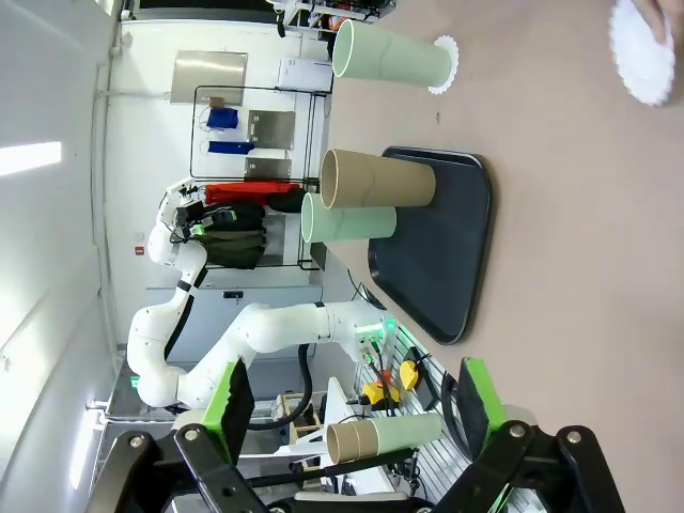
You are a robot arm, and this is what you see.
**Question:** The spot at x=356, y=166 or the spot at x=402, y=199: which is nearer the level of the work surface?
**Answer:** the spot at x=402, y=199

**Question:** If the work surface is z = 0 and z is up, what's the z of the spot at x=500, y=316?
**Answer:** 0.0 cm

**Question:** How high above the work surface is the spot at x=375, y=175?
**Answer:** 10.3 cm

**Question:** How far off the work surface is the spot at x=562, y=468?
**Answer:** 23.6 cm

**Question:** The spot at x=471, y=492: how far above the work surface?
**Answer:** 26.6 cm

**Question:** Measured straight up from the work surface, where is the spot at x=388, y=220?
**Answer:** 1.6 cm

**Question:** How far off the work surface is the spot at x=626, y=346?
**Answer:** 0.0 cm

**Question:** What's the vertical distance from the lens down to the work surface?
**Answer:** 31.7 cm

